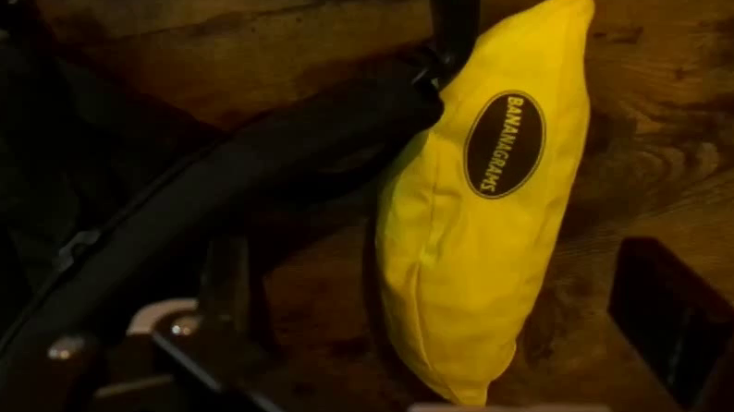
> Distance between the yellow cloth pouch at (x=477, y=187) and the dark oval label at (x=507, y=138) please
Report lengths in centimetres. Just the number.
2.5
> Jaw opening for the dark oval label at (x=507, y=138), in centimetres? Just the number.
3.4
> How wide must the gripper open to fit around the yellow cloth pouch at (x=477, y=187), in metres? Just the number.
0.079
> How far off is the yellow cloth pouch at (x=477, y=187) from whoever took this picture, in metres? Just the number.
0.300
